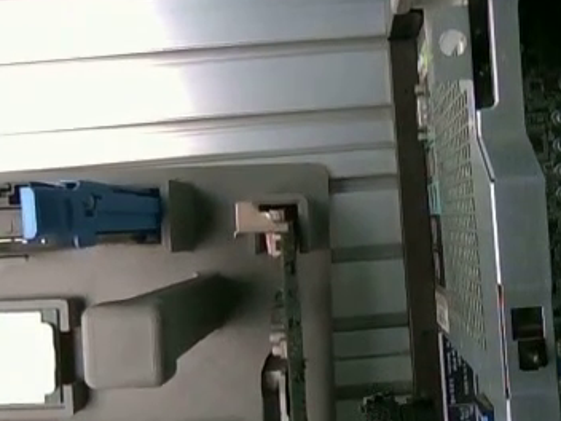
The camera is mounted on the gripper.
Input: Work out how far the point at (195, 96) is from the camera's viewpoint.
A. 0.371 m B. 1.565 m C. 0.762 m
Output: A
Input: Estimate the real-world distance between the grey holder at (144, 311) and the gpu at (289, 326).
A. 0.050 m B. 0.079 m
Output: B
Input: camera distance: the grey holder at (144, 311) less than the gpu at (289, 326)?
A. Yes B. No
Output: A
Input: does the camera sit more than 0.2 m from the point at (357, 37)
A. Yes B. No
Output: A
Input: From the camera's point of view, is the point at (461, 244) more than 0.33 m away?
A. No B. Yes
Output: A
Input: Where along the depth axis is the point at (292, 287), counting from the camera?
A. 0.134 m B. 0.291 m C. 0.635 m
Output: B
